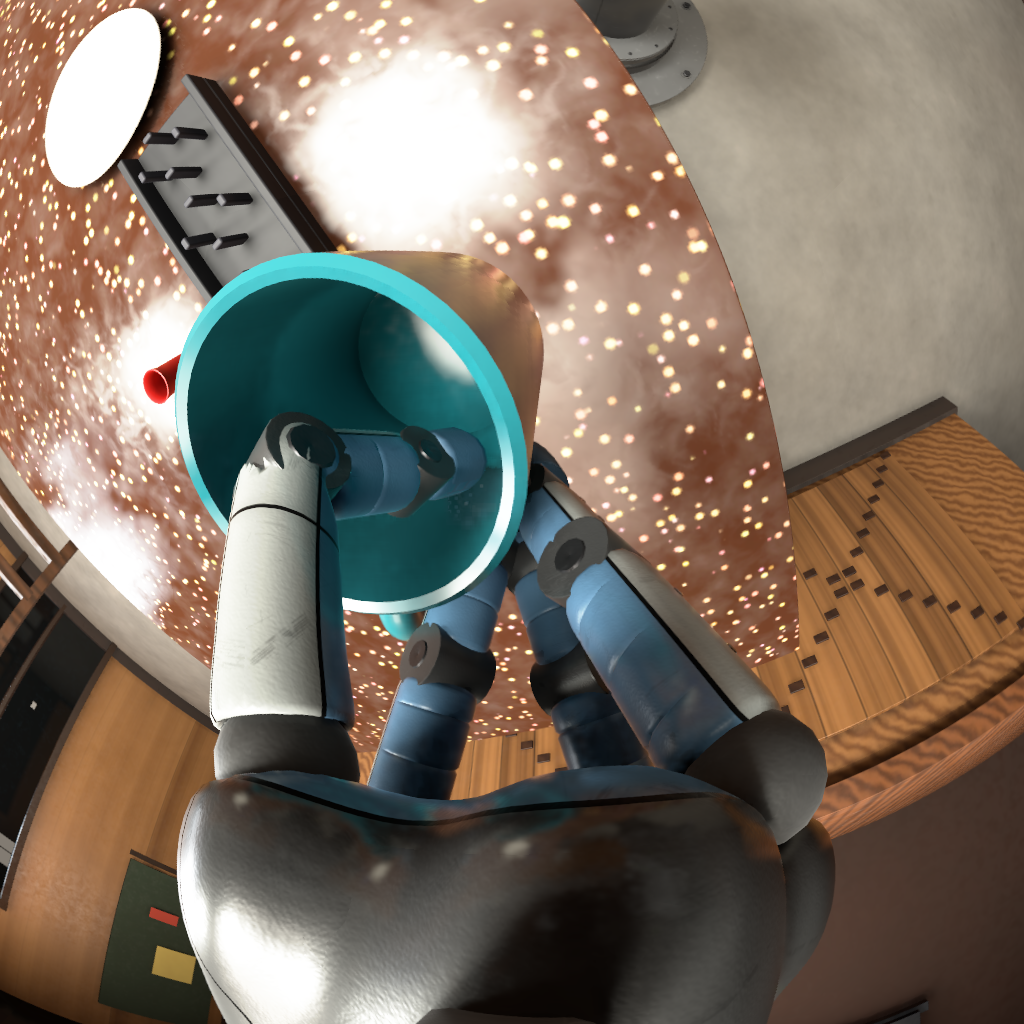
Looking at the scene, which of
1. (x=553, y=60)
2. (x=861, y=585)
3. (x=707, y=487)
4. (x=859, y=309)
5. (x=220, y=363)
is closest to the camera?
(x=220, y=363)

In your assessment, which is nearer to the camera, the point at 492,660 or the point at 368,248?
the point at 492,660

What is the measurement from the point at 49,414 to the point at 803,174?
1622 millimetres

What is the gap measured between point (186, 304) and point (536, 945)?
45.5cm

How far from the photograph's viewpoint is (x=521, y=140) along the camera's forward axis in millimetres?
220

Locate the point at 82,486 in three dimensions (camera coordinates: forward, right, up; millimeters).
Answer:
(423, -638, 38)

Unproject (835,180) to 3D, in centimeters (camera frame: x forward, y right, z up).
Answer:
(69.2, 86.5, 88.7)

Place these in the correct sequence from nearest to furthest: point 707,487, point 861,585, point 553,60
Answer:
1. point 553,60
2. point 707,487
3. point 861,585

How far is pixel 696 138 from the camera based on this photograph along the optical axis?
709 mm

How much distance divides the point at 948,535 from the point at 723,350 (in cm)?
108.6

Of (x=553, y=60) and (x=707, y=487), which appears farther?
(x=707, y=487)

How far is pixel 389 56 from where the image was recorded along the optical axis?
175 mm

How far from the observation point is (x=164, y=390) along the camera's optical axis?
10.27 inches

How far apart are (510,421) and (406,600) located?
0.156 feet

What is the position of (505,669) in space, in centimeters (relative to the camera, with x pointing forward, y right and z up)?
(58.3, -0.9, -22.0)

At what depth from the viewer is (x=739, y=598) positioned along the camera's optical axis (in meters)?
0.478

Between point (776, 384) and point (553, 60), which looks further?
point (776, 384)

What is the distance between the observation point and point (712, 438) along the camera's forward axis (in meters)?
0.353

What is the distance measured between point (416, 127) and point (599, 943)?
1.181 feet

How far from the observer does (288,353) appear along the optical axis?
102mm

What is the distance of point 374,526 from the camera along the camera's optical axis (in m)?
0.115

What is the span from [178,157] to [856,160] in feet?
4.751

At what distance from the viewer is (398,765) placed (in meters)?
0.083
